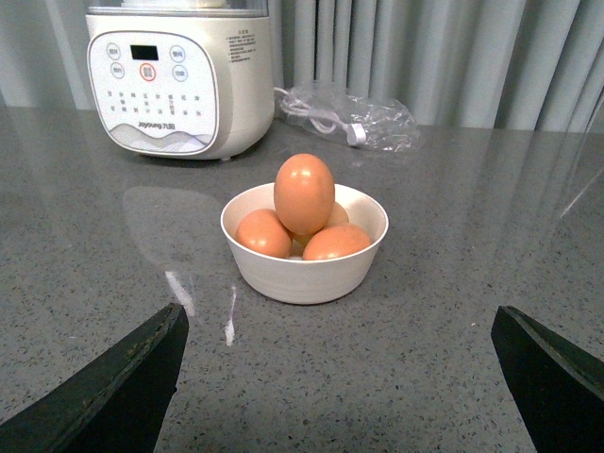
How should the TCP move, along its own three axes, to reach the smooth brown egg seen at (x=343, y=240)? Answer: 1.8 centimeters to the right, 6.1 centimeters down, 13.8 centimeters forward
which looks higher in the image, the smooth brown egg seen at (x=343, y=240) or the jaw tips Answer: the smooth brown egg seen at (x=343, y=240)
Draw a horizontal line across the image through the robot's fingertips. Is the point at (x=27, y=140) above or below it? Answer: above
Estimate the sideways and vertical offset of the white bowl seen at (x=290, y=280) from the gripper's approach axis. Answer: 1.6 centimeters to the left, 7.4 centimeters down
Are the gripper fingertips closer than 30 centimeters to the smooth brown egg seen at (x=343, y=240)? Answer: yep
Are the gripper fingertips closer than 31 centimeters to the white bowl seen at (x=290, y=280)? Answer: yep
